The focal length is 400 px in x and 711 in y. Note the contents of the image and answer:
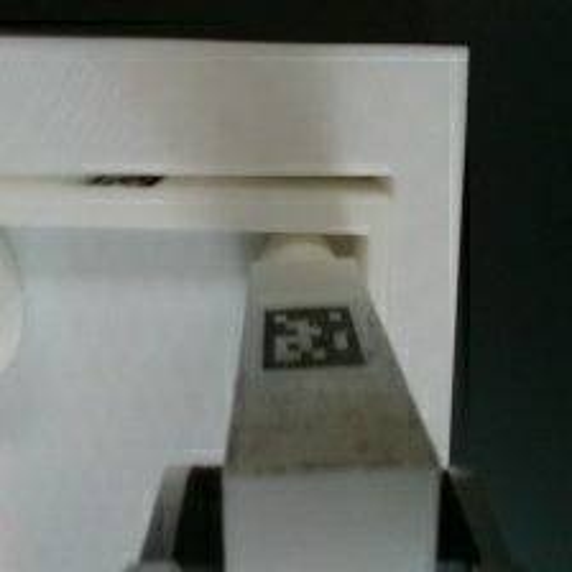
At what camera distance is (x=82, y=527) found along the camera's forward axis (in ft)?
0.517

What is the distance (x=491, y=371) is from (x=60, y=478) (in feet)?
0.546

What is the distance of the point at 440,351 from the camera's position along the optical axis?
12.7 cm

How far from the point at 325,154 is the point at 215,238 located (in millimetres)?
47

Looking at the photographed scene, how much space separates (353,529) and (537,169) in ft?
0.404

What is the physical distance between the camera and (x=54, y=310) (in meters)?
0.145

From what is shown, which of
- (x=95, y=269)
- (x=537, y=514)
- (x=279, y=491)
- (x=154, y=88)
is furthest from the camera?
(x=537, y=514)

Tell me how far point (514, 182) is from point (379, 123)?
0.204 ft

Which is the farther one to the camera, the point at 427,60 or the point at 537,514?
the point at 537,514

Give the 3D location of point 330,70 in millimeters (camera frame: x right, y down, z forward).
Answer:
(11, -34, 114)

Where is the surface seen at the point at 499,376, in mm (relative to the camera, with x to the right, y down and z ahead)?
(80, 21, 155)

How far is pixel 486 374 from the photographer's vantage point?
15.5 centimetres

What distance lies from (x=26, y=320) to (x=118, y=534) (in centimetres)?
5.7

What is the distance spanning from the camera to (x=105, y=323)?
0.147 meters

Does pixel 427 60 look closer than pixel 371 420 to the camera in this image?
No

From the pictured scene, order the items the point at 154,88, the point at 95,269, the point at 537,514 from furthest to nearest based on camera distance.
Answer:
the point at 537,514 > the point at 95,269 > the point at 154,88

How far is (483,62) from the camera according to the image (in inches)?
5.49

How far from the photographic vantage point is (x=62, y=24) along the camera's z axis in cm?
13.4

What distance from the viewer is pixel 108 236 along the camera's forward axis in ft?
0.468

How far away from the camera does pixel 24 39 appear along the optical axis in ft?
0.360

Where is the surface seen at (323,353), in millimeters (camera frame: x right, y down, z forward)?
(6, 8, 80)

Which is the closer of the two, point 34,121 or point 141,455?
point 34,121

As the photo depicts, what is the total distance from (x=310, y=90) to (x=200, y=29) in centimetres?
4.4
